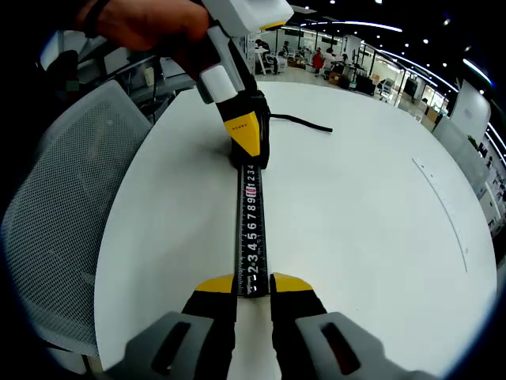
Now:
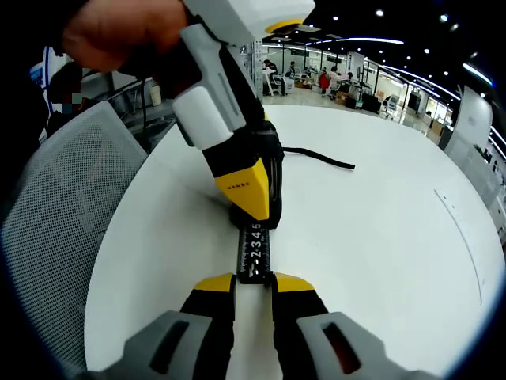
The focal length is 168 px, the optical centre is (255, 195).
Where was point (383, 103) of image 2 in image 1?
[377, 85]
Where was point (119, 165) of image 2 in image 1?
[126, 135]
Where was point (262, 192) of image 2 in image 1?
[255, 132]
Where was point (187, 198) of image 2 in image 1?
[193, 151]
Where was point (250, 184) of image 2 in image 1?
[247, 125]
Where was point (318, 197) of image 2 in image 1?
[299, 149]
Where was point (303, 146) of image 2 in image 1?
[289, 113]
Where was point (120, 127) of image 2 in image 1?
[128, 102]
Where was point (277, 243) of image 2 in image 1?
[266, 177]
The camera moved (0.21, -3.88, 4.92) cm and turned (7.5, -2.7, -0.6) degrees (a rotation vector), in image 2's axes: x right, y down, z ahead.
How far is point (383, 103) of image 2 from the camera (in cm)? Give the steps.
Match in image 1: (377, 85)
Lens distortion: too large to triangulate
Depth: about 342.9 cm
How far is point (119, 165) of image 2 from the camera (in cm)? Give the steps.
Match in image 1: (126, 135)
Lens distortion: too large to triangulate
Depth: about 22.2 cm
